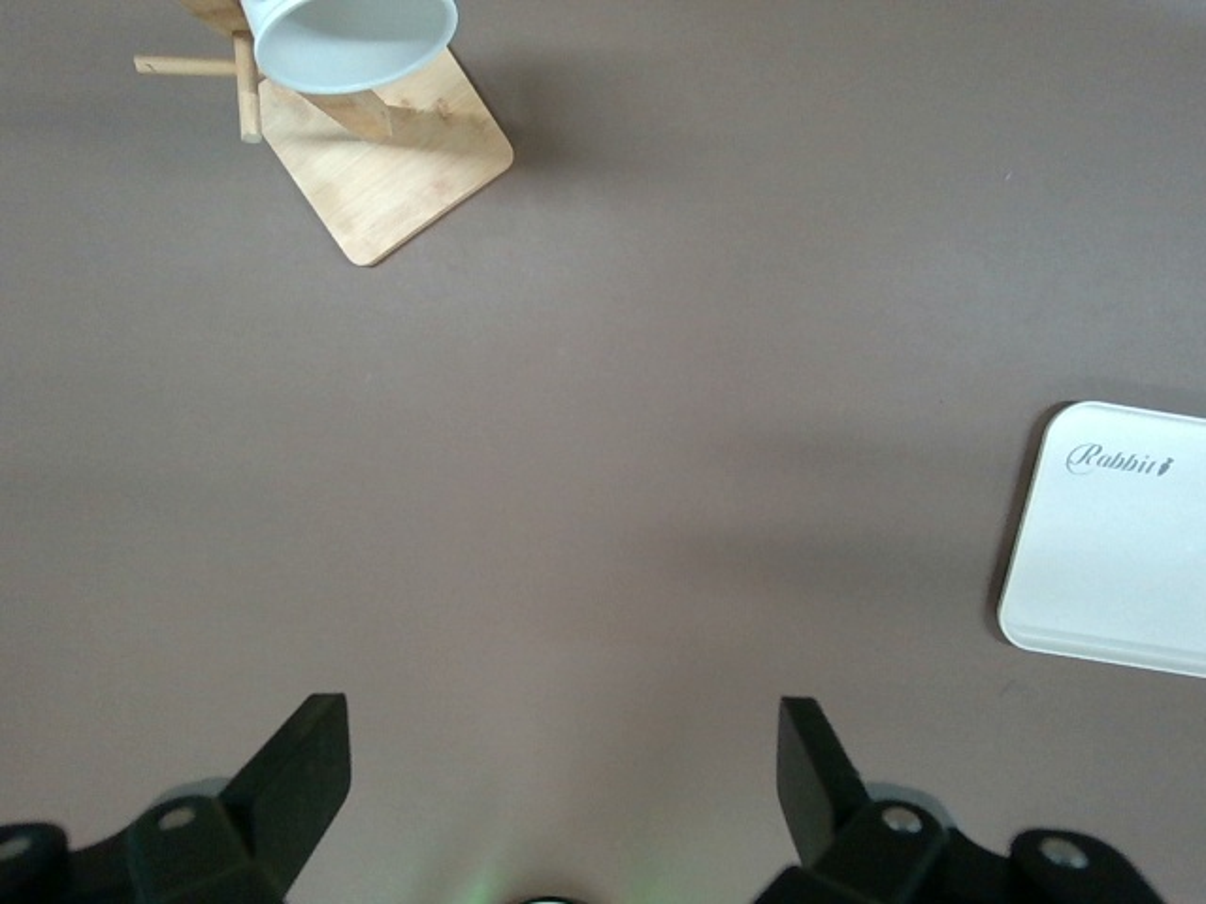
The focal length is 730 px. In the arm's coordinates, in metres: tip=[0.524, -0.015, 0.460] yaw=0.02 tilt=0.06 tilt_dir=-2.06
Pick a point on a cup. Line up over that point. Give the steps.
Cup: at (315, 46)
Spot straight below the gripper: (613, 457)
Offset right in the image ≈ -0.118 m
Offset up in the image ≈ 0.220 m
Image right, in the arm's axes = (cos(yaw), sin(yaw)) = (cos(0.02), sin(0.02)) = (1.000, 0.020)
Image up, in the arm's axes = (-sin(yaw), cos(yaw)) = (-0.020, 1.000)
Move = offset right · image right + offset up · image up = -0.118 · (1.000, 0.020) + 0.220 · (-0.020, 1.000) = (-0.122, 0.218) m
New position = tip + move = (0.524, -0.015) + (-0.122, 0.218) = (0.402, 0.203) m
Distance to move = √((-0.122)² + 0.218²) = 0.250 m
Already lined up (within 0.02 m)? 0.250 ≥ 0.02, so no
